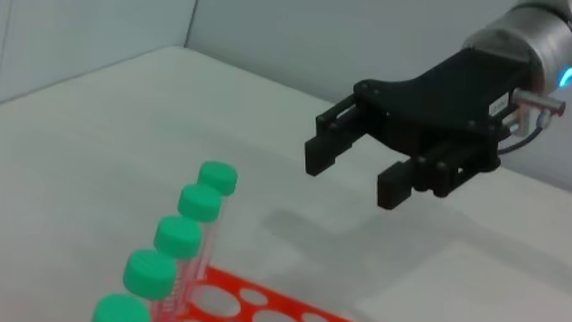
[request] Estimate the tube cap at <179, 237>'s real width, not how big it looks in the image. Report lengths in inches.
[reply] 0.8 in.
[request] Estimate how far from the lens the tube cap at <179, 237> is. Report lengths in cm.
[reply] 35.4 cm.
